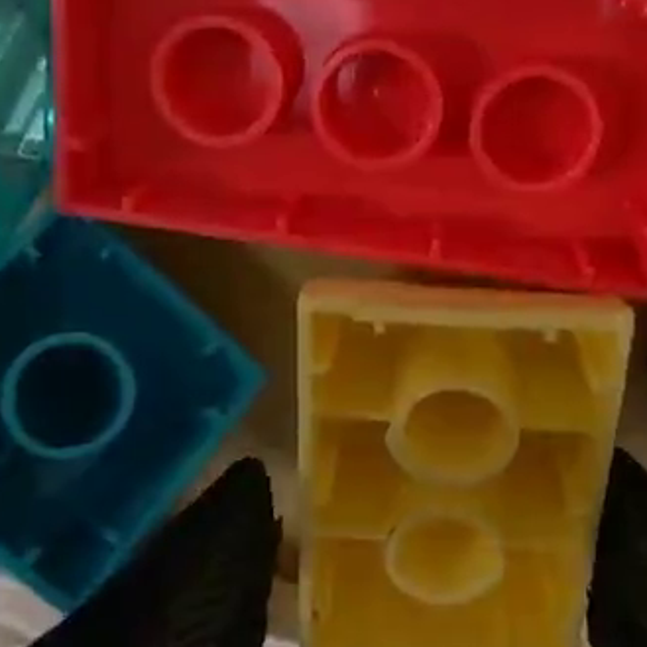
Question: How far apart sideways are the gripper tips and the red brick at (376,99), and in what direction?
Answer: Looks like 0.006 m to the left.

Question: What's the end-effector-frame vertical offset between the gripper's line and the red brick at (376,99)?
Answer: Around 0.048 m up, I think.

